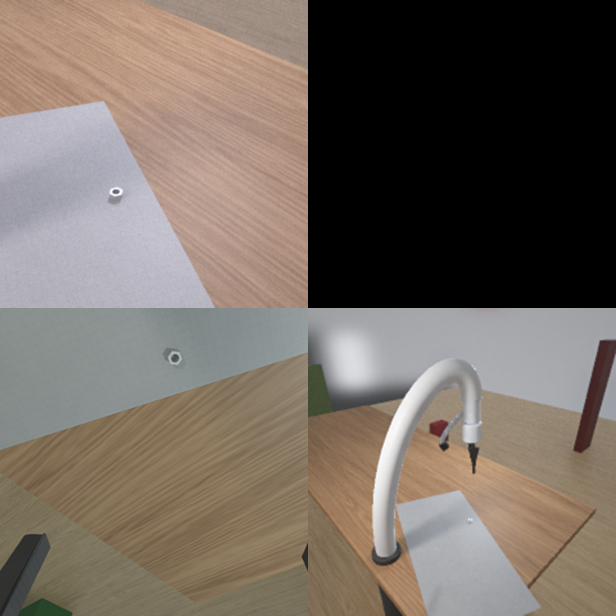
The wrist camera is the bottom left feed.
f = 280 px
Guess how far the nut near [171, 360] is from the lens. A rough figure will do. around 29 centimetres
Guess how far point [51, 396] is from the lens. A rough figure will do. around 33 centimetres
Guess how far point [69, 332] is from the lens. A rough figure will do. around 28 centimetres
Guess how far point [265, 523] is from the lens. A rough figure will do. around 43 centimetres
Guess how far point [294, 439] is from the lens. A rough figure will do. around 34 centimetres
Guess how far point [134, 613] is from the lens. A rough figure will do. around 249 centimetres
